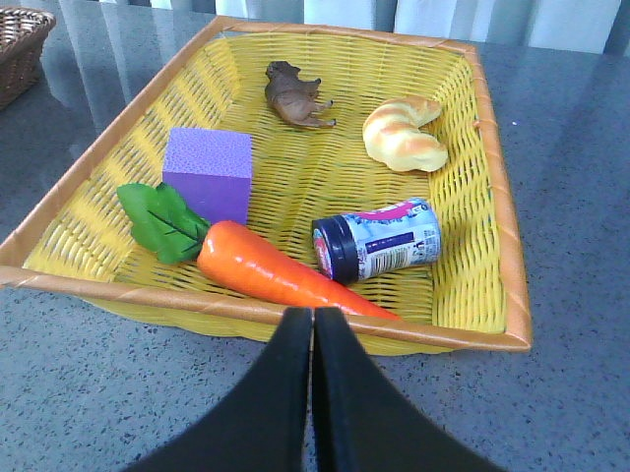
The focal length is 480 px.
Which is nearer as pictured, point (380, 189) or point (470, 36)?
point (380, 189)

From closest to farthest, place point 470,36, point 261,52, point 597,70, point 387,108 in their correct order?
point 387,108 → point 261,52 → point 597,70 → point 470,36

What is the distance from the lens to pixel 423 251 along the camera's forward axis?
1.074 ft

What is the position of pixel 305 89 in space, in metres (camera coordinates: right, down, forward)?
(-0.006, -0.139, 0.501)

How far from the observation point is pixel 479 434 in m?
0.281

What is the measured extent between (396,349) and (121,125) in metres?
0.252

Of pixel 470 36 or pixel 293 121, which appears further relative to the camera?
pixel 470 36

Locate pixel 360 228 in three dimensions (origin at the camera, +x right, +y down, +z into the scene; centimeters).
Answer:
(3.2, 0.3, 31.9)

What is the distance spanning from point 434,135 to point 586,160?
15.2 centimetres

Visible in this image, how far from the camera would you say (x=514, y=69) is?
616mm

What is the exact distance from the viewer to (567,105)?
55.6cm

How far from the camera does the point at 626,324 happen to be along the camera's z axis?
339 millimetres

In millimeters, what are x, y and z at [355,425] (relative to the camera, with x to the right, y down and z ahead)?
(6, 27, 67)

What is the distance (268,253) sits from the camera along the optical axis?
0.316m

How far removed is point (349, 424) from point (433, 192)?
36.6cm

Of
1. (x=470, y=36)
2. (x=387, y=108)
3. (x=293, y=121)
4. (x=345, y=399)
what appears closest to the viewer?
(x=345, y=399)

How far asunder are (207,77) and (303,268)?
267 mm

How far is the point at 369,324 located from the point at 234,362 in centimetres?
11.1

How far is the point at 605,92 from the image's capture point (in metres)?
0.581

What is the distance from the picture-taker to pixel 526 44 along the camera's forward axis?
676 mm

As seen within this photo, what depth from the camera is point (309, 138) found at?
0.484m

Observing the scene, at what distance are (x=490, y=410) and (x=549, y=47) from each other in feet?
1.832

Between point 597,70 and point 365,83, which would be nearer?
point 365,83
